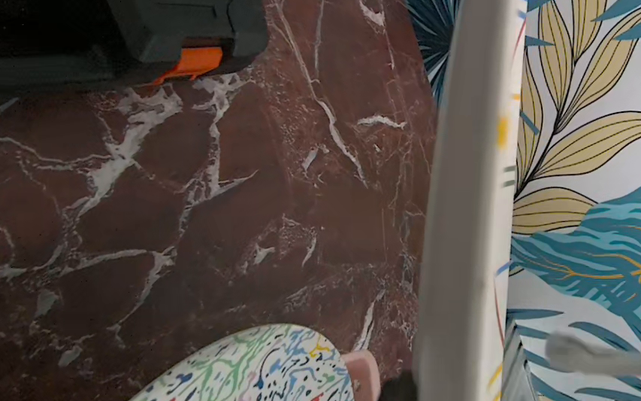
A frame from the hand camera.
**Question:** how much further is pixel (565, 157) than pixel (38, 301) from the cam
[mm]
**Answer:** approx. 428 mm

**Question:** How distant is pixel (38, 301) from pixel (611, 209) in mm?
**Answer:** approx. 733 mm

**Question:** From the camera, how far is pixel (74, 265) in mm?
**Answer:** approx. 343 mm

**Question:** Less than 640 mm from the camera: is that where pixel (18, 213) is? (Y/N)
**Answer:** Y

